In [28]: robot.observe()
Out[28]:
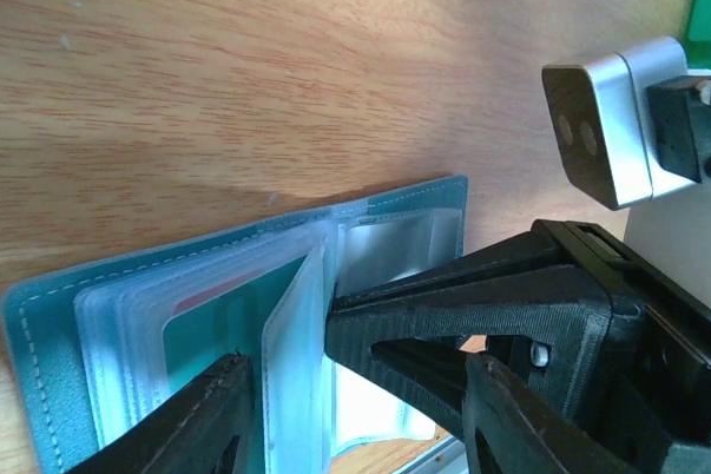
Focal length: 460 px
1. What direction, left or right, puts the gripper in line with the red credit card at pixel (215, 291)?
left
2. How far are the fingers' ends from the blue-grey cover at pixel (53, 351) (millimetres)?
65mm
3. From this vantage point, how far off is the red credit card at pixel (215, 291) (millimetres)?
111mm
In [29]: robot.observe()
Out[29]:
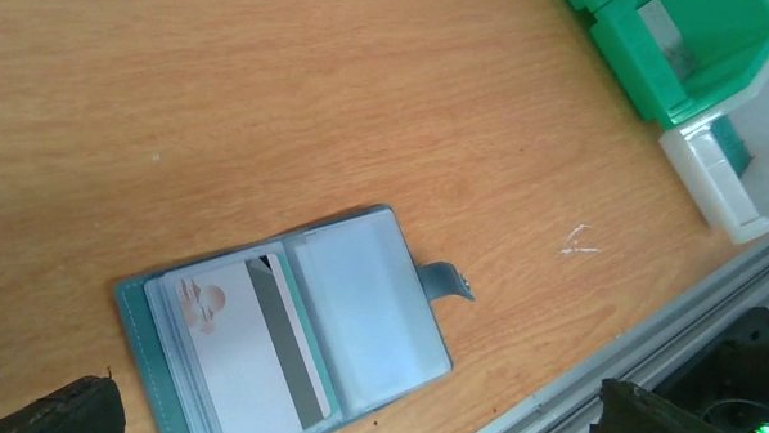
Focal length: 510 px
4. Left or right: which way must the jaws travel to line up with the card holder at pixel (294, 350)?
left
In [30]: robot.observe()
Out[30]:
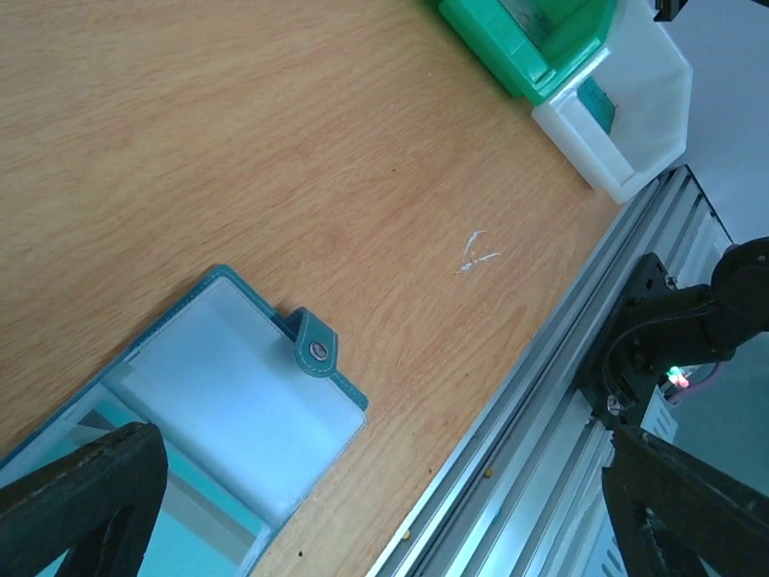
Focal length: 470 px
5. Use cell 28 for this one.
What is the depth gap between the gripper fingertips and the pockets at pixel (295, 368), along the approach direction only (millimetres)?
22mm
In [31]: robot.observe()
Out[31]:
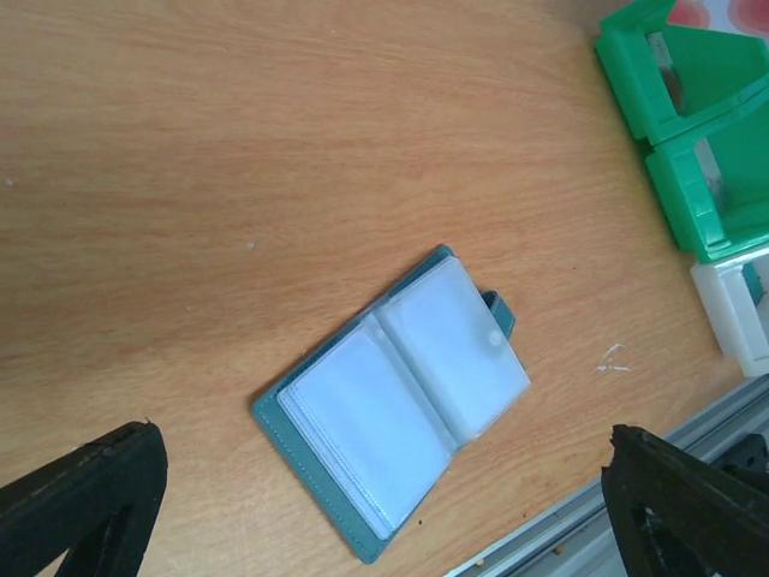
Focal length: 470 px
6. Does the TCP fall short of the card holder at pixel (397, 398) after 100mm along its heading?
yep
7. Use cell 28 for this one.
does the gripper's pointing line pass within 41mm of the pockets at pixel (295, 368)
yep
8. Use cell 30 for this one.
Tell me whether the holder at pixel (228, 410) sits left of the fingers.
yep
